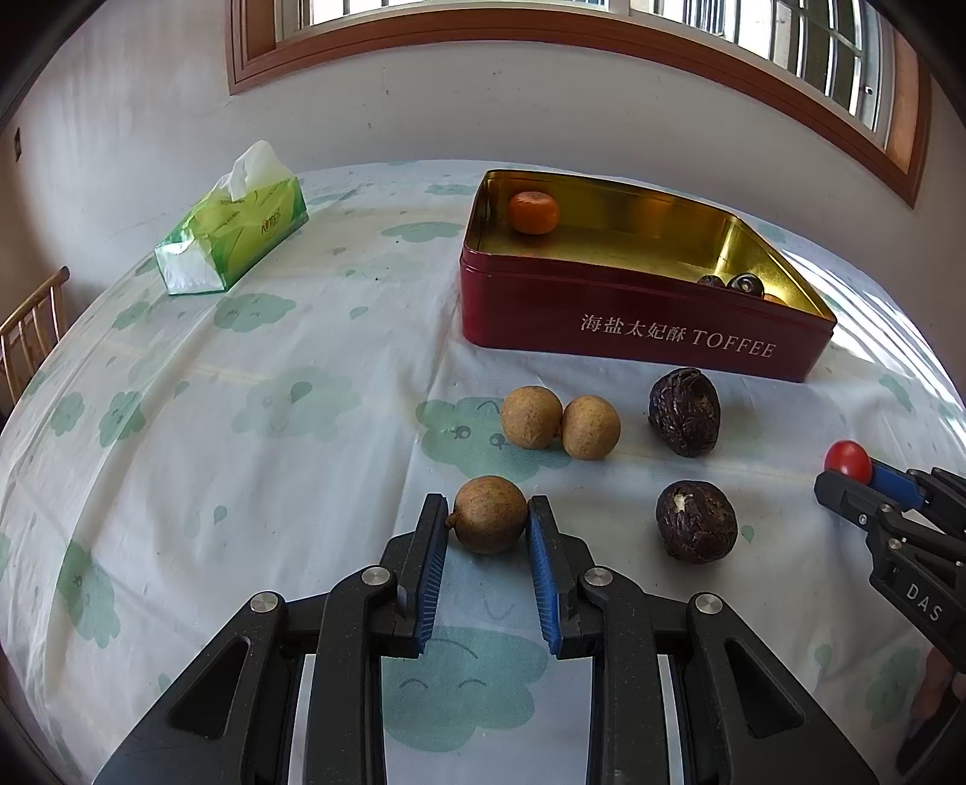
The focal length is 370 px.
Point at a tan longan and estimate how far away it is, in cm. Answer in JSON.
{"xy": [489, 514], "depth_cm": 10.9}
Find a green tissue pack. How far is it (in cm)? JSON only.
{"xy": [233, 233], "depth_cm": 21.9}
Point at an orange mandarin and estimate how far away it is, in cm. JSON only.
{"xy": [533, 212], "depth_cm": 26.2}
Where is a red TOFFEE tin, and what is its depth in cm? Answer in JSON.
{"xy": [640, 326], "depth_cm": 17.0}
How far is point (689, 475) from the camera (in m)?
0.14
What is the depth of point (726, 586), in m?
0.11
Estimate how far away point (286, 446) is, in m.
0.14
